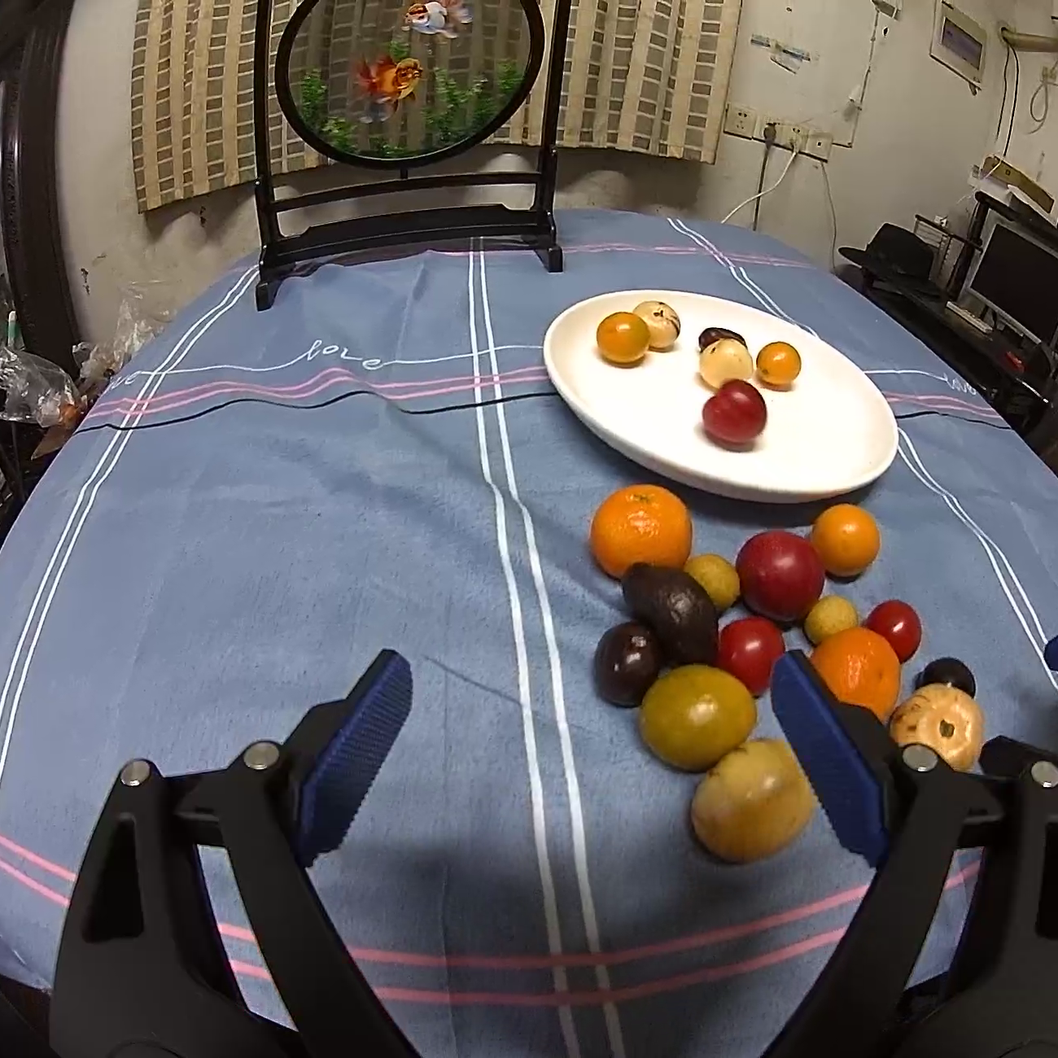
[request] From where the camera stands, is the white oval plate or the dark avocado closer?
[reply] The dark avocado.
[request] closest to cam between the red plum and the round goldfish screen?
[reply] The red plum.
[request] How wide is the red plum from the gripper's point of view? No need to be exact. Write numbers in words.
[reply] Four centimetres.
[request] Measure the round goldfish screen at pixel x=411, y=123 to the red plum at pixel x=734, y=413, straight line. No need to be exact. Write numbers in words.
[reply] Forty-nine centimetres.
